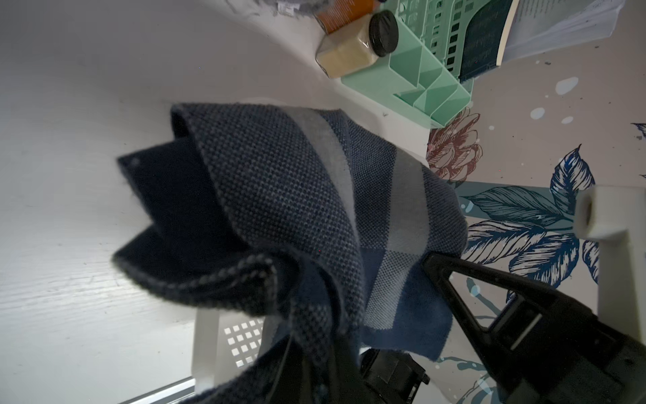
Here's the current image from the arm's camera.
Depth to the point at (x=525, y=238), please. ~0.502 m.
Which is the far one, the point at (x=429, y=115) or the point at (x=261, y=23)? The point at (x=429, y=115).
What's the distance between the point at (x=504, y=227) and the point at (x=429, y=115)? ~0.304 m.
